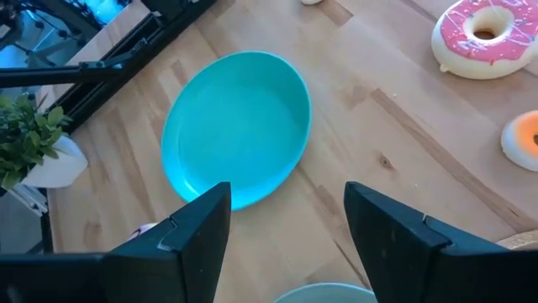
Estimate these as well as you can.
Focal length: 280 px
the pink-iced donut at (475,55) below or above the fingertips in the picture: above
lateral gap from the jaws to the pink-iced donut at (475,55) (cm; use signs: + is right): 16.7
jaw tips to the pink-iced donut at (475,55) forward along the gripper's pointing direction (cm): 15.1
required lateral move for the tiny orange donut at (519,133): right
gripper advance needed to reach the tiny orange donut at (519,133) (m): 0.108
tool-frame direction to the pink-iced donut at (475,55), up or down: up
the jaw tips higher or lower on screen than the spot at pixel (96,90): lower
